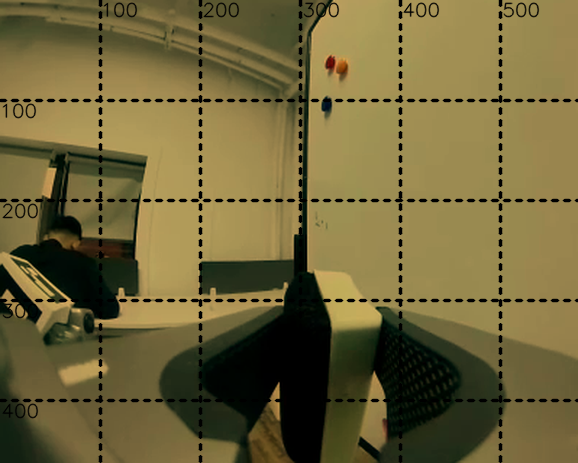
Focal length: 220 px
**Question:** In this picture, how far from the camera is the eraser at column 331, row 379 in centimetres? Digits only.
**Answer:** 8

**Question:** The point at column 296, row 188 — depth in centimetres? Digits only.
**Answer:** 210

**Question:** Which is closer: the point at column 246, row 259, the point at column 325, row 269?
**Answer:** point at column 325, row 269

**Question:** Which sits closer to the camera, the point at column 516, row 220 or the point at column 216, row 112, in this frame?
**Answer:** point at column 516, row 220

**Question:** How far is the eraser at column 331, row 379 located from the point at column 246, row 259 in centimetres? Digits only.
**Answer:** 185

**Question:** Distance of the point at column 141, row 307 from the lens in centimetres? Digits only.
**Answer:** 119

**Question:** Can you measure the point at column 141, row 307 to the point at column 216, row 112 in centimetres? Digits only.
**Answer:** 162

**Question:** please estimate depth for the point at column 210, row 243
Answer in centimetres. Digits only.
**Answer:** 175

